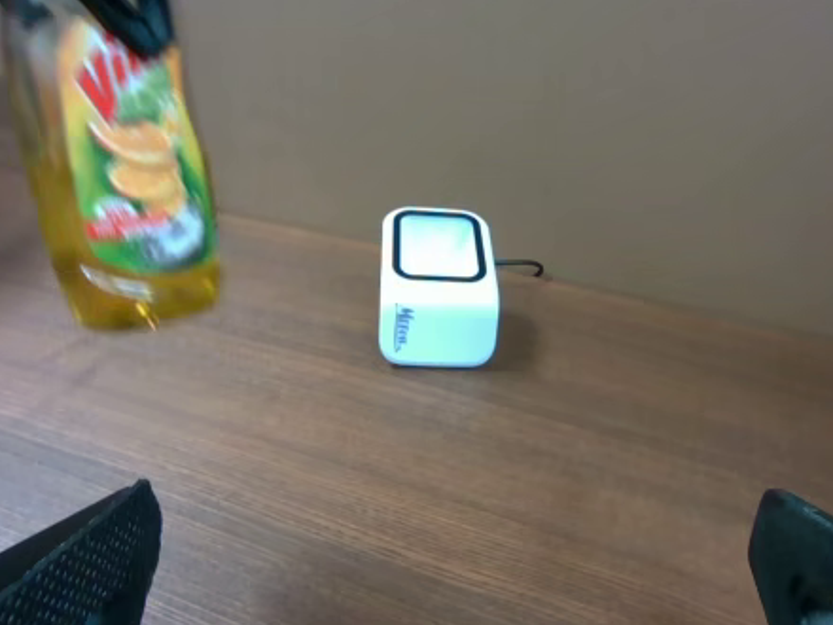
[INFO] finger-to-white barcode scanner gap: 359 millimeters
[INFO] L/R of the bottle @ (114,160) w.r.t. gripper: Left
[INFO] distance camera to the bottle @ (114,160): 205 millimeters
